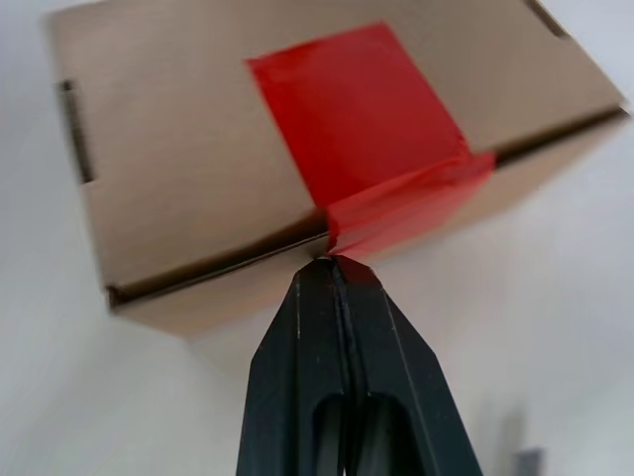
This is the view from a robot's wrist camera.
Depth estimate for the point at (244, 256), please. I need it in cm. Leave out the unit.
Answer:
8.6
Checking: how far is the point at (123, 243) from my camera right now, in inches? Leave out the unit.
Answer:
3.4
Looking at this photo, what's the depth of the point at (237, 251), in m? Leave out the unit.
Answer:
0.085
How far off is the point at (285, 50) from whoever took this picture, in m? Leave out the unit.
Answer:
0.104
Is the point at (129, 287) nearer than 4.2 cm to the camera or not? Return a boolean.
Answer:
False
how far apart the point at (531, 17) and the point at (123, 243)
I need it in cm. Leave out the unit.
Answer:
12.7
